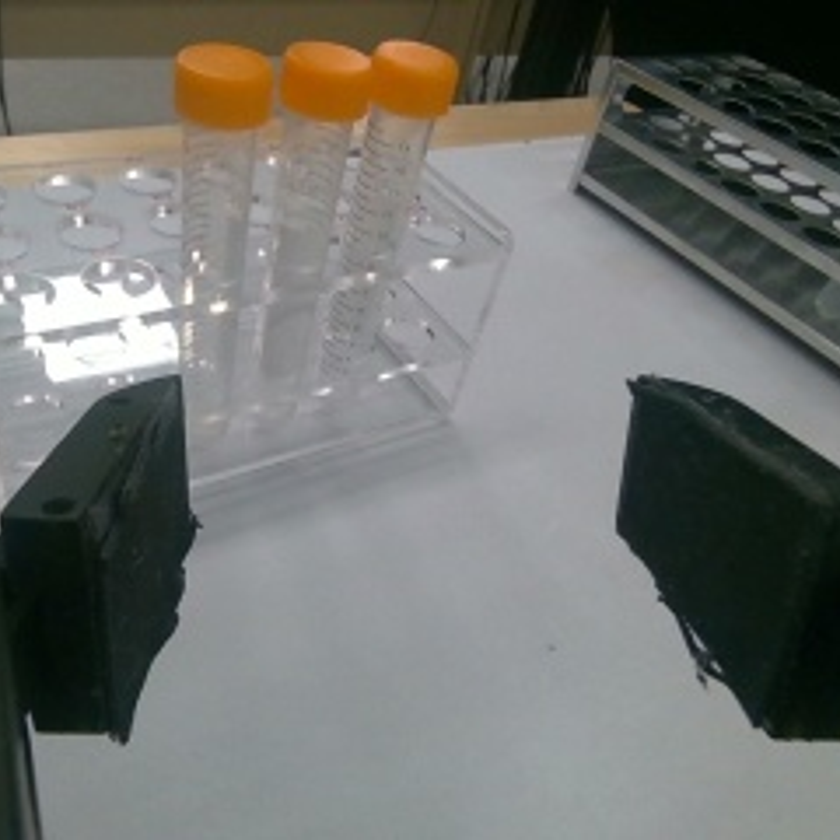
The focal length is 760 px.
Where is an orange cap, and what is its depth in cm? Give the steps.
Pixel: (222, 71)
Edge pixels: (176, 85), (271, 85)
Apparent span = 271 - 176 = 95 px
Real span ≈ 1.9 cm
Depth = focal length · real span / apparent span = 760 · 1.9 / 95 = 15.2 cm
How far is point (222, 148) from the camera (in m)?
0.163
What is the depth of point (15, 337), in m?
0.165
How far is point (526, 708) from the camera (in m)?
0.193
